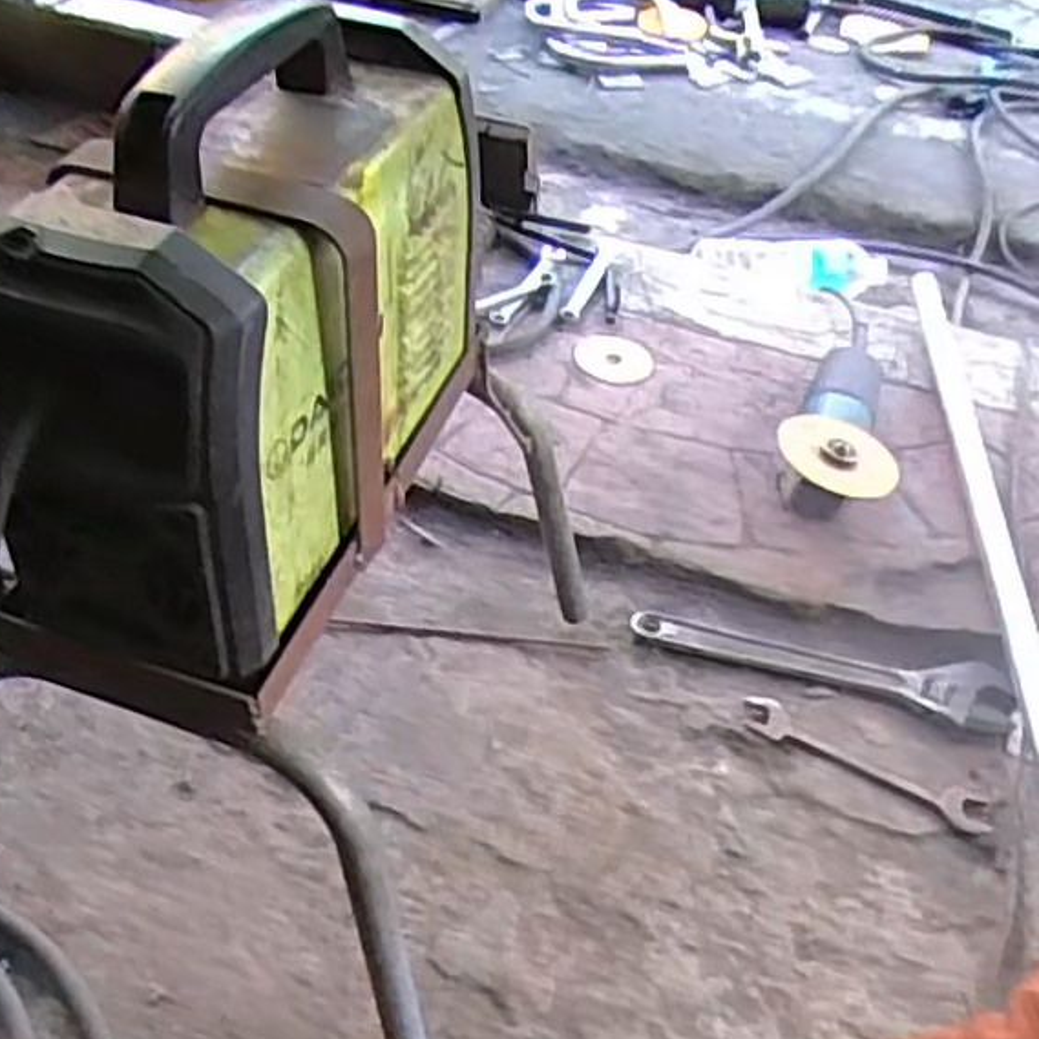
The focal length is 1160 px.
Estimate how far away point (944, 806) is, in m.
0.826
